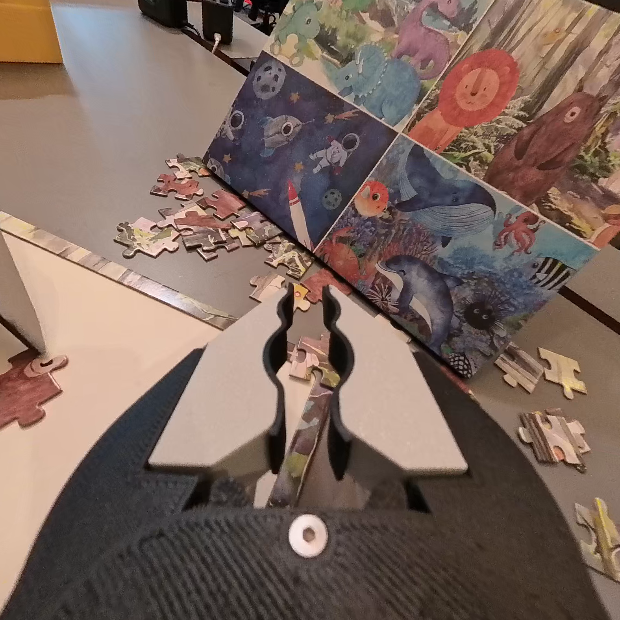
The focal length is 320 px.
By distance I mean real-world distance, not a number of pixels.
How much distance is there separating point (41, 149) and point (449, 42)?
1.121ft

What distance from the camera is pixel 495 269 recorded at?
0.216m

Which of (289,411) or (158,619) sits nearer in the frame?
(158,619)

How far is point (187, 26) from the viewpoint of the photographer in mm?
557

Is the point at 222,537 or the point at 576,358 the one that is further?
the point at 576,358

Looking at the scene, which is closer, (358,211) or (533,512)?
(533,512)

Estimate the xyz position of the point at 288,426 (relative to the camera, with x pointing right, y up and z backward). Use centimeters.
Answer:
(-1.2, -6.7, -18.1)

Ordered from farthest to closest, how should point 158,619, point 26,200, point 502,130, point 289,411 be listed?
point 26,200
point 502,130
point 289,411
point 158,619

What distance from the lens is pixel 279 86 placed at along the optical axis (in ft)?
0.920

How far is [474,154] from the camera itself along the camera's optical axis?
0.222m

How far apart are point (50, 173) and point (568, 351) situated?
0.463 meters

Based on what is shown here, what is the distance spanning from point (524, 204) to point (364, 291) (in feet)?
0.394

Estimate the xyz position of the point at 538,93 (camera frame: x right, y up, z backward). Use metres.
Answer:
(0.147, 0.138, -0.206)

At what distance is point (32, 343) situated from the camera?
16.8 centimetres

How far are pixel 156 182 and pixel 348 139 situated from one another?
0.175 m

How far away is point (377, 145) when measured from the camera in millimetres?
248

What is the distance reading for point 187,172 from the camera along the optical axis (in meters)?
0.307

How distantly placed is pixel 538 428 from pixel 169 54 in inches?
25.16

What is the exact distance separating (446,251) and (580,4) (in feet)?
0.532

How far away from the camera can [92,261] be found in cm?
22.0

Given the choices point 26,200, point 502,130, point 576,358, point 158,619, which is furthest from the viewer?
point 576,358

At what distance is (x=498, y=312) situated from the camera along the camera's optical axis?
8.48 inches

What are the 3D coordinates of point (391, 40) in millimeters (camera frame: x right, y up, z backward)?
(62, 202, -243)
